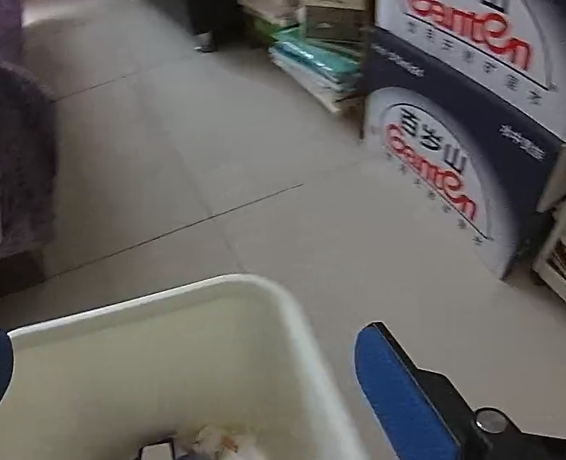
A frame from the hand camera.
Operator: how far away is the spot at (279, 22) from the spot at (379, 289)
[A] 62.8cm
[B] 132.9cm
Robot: [A]
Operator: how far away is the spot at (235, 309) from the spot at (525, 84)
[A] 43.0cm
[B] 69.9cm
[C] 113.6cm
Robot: [A]
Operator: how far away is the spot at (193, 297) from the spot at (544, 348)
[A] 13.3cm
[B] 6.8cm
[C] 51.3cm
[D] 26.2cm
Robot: [C]
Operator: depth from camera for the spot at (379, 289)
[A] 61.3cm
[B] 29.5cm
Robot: [A]
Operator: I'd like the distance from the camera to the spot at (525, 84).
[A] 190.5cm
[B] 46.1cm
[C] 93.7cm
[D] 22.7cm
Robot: [B]
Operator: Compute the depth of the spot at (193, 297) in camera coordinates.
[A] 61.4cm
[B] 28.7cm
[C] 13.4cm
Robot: [B]
